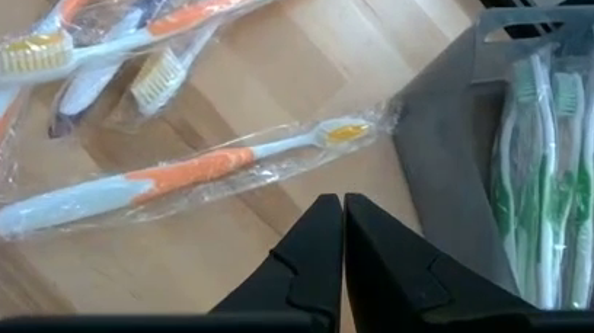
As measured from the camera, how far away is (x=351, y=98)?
0.268m

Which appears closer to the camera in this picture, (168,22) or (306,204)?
(168,22)

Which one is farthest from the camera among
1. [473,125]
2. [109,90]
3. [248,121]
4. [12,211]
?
[473,125]

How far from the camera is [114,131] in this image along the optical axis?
21.0cm

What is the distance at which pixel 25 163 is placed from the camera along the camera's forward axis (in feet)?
0.636

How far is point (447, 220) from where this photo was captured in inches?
9.74

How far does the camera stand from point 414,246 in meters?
0.078

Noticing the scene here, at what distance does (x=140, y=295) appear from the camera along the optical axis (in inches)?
7.89

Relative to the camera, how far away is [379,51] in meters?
0.284

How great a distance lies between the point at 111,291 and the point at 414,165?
0.161 metres

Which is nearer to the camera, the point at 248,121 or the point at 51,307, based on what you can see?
the point at 51,307

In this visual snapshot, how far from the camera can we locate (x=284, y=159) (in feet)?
0.771

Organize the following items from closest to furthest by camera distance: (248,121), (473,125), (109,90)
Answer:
1. (109,90)
2. (248,121)
3. (473,125)

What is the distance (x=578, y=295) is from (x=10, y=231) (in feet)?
0.885

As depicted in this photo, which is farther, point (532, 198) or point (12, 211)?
point (532, 198)

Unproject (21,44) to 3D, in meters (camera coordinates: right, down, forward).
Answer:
(-0.102, -0.045, 0.174)

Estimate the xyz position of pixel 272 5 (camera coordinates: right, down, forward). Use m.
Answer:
(-0.014, -0.091, 0.262)

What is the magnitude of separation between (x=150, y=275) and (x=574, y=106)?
23.8 cm

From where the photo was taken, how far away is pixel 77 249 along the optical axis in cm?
19.5

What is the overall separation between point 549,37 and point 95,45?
24.5cm

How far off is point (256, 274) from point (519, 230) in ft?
0.740

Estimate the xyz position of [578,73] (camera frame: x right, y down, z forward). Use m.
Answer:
(0.161, -0.053, 0.264)
